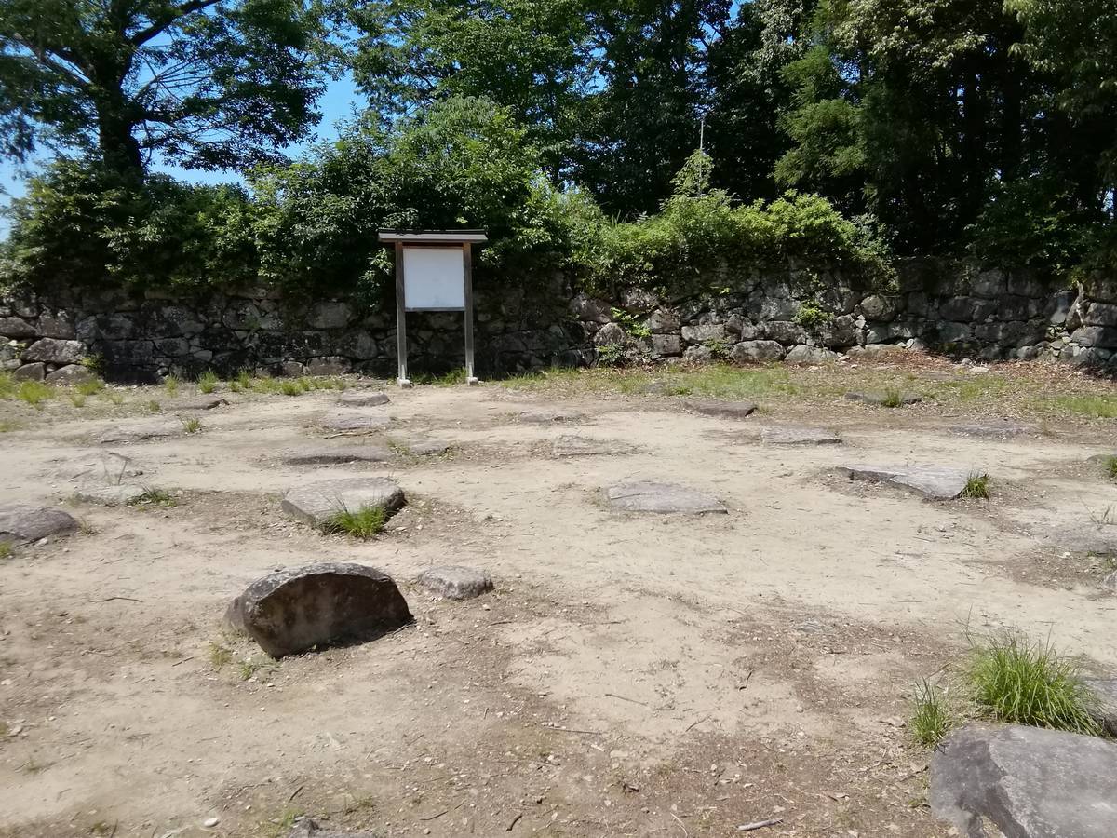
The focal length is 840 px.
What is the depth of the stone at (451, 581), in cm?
405.1
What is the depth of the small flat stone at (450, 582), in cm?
405.1
